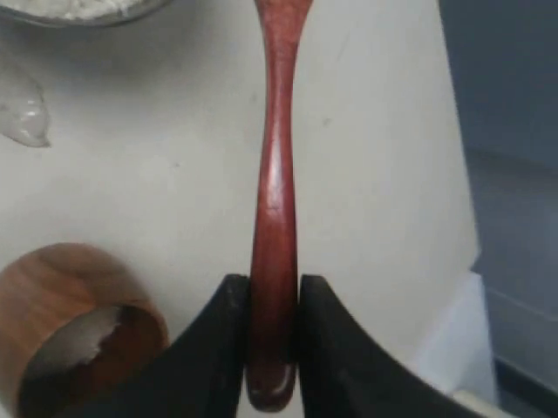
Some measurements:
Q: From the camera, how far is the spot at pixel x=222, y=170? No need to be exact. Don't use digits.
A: twelve inches
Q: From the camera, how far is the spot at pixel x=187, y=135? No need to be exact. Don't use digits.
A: eleven inches
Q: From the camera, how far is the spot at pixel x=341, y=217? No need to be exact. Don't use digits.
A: sixteen inches
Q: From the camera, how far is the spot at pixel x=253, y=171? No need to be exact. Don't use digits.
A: twelve inches
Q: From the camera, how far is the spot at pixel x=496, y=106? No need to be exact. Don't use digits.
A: thirty-two inches
